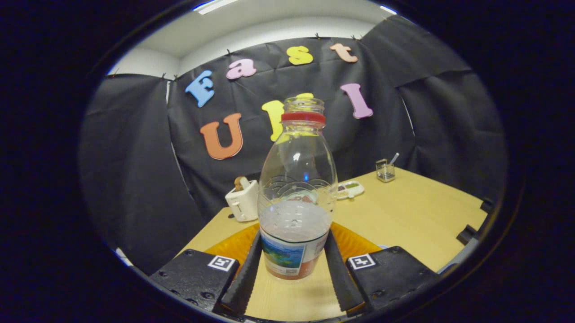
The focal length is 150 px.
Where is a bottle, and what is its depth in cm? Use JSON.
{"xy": [298, 178], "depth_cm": 9.5}
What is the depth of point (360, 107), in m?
0.858
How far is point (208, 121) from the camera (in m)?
0.878
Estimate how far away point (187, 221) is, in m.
0.758
